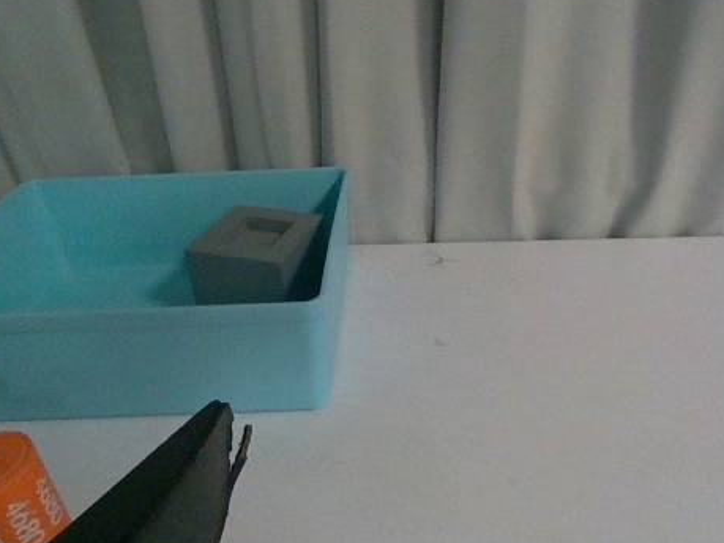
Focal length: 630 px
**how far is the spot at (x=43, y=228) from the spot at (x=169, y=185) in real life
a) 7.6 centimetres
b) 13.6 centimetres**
b) 13.6 centimetres

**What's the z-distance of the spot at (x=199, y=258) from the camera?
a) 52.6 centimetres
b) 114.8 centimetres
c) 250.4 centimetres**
a) 52.6 centimetres

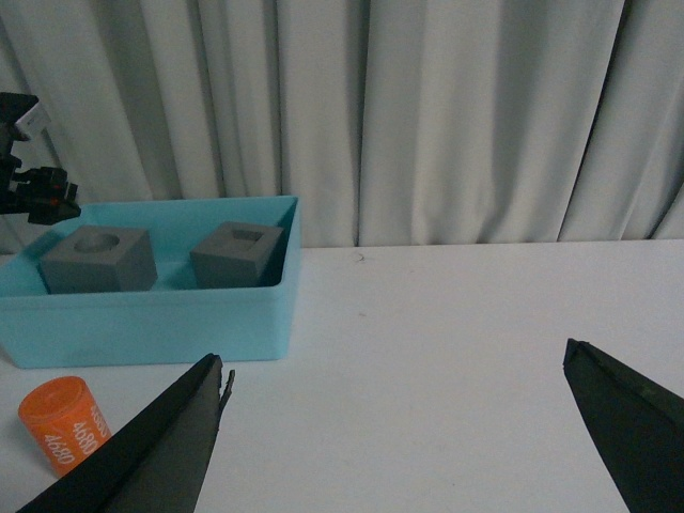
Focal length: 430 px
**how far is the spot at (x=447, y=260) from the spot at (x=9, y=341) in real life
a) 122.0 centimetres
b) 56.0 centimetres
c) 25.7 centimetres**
b) 56.0 centimetres

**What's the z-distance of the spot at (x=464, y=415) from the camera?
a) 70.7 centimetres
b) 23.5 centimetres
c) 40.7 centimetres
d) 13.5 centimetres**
c) 40.7 centimetres

